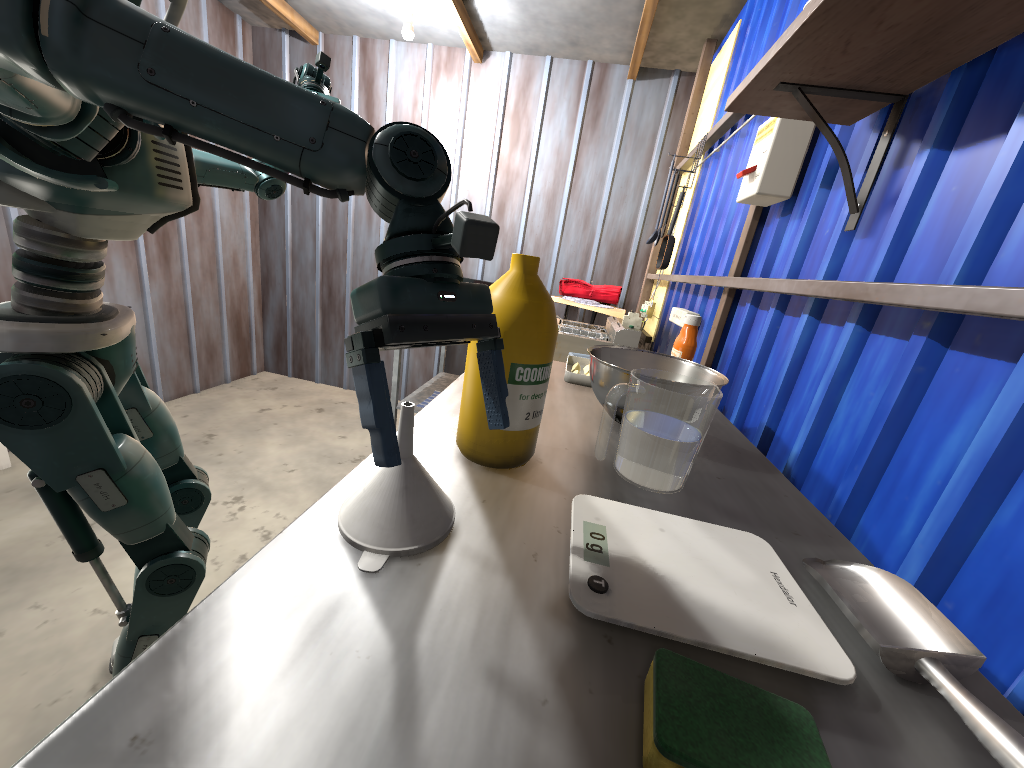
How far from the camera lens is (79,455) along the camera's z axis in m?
0.612

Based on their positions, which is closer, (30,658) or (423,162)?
(423,162)

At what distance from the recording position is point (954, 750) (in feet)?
0.866

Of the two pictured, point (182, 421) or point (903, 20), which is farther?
point (182, 421)

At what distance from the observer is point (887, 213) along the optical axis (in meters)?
0.590

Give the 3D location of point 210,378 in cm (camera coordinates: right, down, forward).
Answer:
(-208.0, -3.8, 267.1)

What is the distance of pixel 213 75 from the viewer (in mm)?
245

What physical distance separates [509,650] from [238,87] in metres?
0.424

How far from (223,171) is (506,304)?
95.6 centimetres

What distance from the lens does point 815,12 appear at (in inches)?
17.44

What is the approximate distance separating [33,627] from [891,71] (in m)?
2.212

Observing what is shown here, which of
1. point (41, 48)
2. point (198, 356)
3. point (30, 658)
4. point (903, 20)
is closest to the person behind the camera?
point (41, 48)

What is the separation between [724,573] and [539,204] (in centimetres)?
246.9

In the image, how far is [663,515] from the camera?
0.445 meters

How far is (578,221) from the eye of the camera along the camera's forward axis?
96.28 inches

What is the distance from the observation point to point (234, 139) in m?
0.262

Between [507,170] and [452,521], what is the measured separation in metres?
2.521

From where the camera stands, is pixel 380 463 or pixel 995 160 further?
pixel 995 160

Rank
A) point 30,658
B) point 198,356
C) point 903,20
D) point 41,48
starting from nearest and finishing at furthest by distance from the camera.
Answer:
point 41,48 < point 903,20 < point 30,658 < point 198,356

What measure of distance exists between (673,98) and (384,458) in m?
2.716

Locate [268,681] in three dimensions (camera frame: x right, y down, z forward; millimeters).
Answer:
(-150, 183, 238)

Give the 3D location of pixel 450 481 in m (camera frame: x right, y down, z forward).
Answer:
(-0.075, 0.119, 0.474)

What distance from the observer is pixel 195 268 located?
241.1cm
